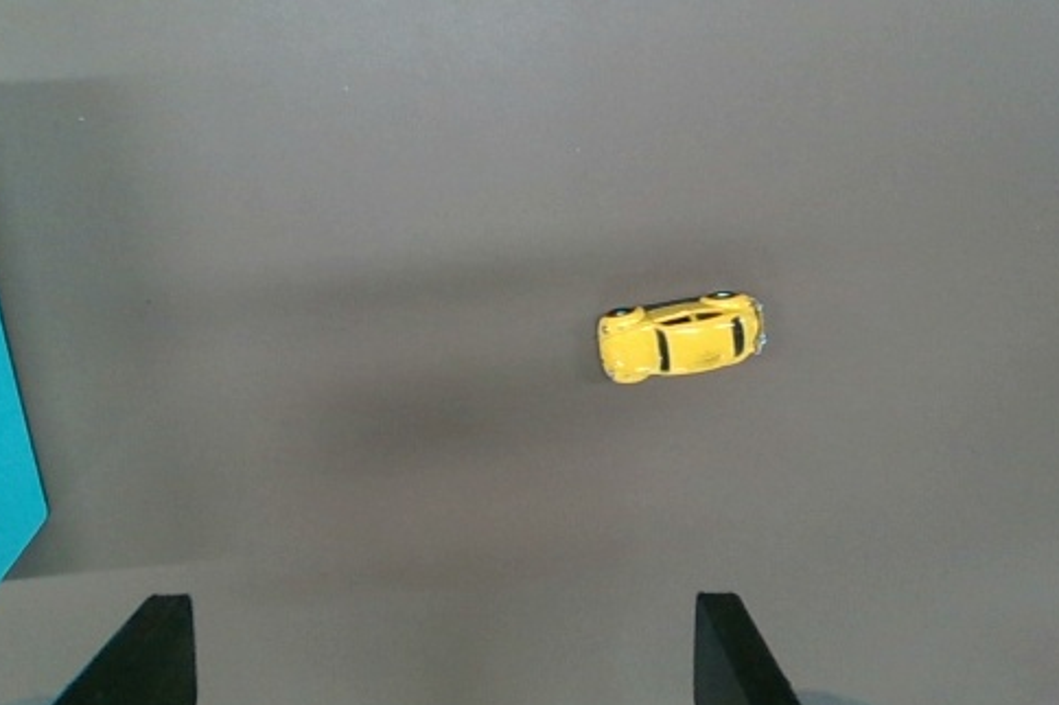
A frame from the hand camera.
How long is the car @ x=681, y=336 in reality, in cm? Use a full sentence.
Physically, the car @ x=681, y=336 is about 10.7 cm in length.
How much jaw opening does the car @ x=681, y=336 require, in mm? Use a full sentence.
To fit around the car @ x=681, y=336, the fingers should spread 46 mm.
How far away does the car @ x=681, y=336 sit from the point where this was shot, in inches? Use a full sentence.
Seen from the camera, the car @ x=681, y=336 lies at a depth of 21.0 in.
